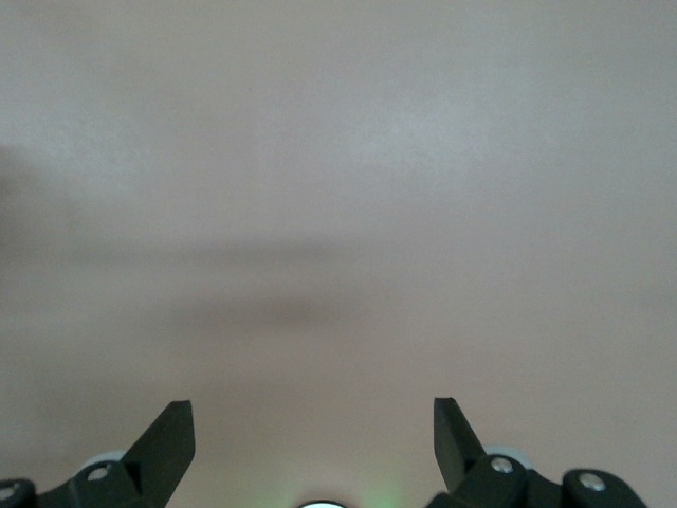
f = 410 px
The point at x=661, y=232 appears at a camera distance of 23.2 in.
The point at x=73, y=392 appears at a camera distance of 26.4 in.
The point at x=236, y=314 appears at a camera distance of 25.2 in.
The point at x=462, y=142 appears at a camera distance of 22.9 in.
The point at x=178, y=387 appears at a camera distance of 26.1 in.
The point at x=486, y=77 appears at a camera distance of 22.2 in.
In camera coordinates, the point at x=161, y=102 has a depth of 23.1 in.
